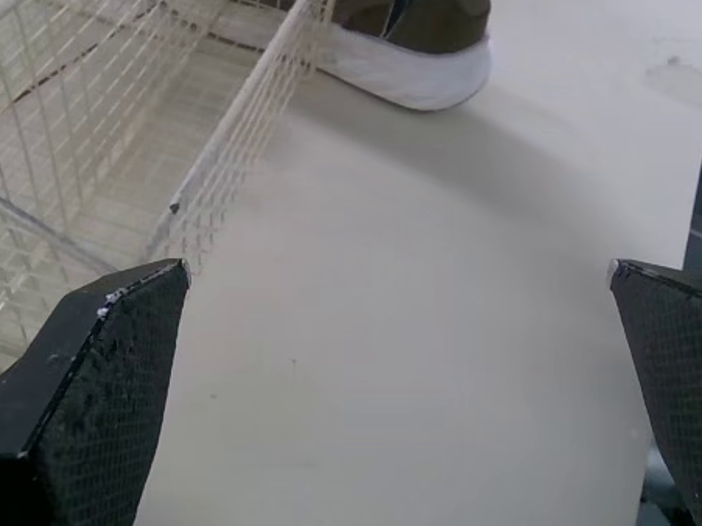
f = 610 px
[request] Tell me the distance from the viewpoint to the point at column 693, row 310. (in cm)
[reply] About 7.9cm.
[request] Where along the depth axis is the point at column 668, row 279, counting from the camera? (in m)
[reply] About 0.087m.
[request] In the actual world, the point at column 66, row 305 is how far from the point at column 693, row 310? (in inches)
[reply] About 3.1in.
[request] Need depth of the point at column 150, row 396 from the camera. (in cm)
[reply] About 8.2cm.
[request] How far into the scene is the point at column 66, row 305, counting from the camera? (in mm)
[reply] About 75mm.
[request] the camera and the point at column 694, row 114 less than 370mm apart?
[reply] No.
